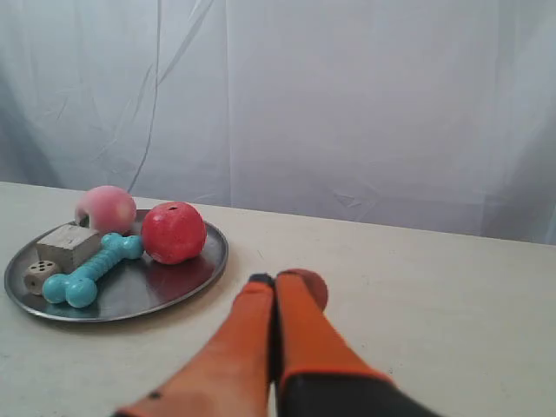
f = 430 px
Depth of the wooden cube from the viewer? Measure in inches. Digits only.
19.4

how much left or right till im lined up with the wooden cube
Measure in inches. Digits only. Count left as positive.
9.2

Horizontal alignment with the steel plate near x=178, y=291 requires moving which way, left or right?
left

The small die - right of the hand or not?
no

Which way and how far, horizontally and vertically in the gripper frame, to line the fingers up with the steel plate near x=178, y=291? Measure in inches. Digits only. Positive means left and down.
[4.3, 8.4]

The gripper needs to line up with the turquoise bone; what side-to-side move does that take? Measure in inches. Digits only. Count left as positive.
8.2

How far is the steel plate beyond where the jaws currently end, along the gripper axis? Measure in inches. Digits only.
12.9

